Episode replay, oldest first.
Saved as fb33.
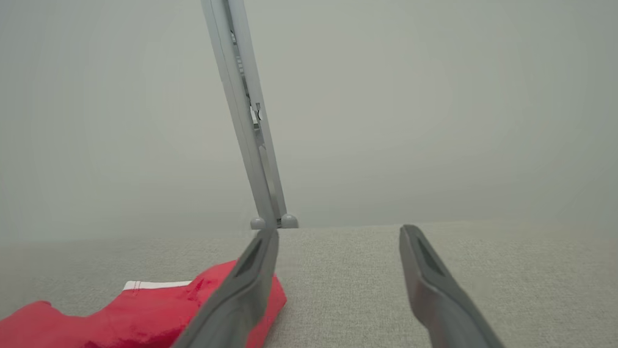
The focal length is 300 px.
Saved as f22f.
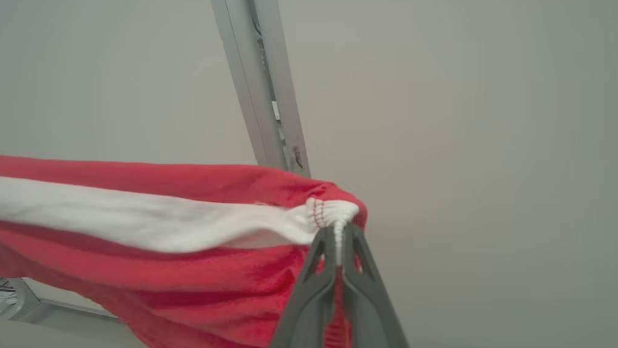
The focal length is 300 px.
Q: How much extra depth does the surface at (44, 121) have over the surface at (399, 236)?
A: 157 millimetres
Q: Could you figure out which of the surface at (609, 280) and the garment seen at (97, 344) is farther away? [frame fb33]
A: the surface at (609, 280)
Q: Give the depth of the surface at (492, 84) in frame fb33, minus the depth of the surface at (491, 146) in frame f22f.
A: 217 millimetres
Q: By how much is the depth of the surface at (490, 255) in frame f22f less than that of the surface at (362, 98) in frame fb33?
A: 228 millimetres
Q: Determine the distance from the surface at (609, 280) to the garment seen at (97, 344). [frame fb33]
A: 412 millimetres
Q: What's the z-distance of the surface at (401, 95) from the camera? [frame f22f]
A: 345 millimetres
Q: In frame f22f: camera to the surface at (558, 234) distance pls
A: 323 millimetres
